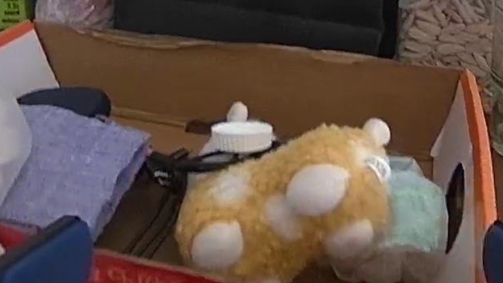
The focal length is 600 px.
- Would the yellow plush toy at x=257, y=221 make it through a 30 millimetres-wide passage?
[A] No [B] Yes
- A
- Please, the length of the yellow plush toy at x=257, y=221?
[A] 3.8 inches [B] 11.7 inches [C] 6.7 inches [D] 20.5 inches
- A
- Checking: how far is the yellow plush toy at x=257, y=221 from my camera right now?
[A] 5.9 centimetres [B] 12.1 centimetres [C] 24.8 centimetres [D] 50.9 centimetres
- C
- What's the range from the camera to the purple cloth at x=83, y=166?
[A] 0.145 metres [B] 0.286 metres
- B
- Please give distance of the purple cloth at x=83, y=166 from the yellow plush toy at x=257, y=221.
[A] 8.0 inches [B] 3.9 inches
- B
